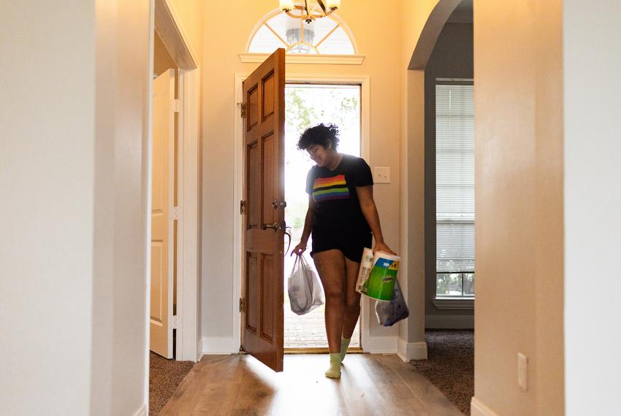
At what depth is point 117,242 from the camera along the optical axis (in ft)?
6.42

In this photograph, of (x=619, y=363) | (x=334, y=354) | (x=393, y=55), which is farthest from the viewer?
(x=393, y=55)

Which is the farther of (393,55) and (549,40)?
(393,55)

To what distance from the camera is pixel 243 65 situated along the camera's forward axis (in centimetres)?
419

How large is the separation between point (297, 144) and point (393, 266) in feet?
3.27

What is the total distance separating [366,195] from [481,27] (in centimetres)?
131

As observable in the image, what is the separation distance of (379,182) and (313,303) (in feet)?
3.42

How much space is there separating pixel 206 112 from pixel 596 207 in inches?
120

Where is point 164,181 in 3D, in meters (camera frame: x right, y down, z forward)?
(-0.99, -0.18, 3.89)

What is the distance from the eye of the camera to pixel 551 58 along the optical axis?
1712mm

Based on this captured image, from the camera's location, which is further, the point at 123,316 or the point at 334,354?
the point at 334,354

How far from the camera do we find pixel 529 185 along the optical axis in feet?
6.54

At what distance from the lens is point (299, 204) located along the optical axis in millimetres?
10352

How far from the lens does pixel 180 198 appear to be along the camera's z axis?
12.4 ft

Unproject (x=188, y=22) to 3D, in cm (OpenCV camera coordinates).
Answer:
(-75, -115, 354)

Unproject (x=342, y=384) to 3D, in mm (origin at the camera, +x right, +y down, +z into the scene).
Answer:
(181, 1006, 3271)

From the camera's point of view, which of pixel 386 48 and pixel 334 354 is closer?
pixel 334 354

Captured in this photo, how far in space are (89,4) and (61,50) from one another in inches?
6.2

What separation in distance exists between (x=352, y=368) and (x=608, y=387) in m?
2.20

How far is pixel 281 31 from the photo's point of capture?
14.1 feet

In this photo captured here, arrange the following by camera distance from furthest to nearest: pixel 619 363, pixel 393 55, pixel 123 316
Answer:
1. pixel 393 55
2. pixel 123 316
3. pixel 619 363

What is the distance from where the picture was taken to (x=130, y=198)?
2.13 metres

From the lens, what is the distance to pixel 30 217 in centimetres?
165
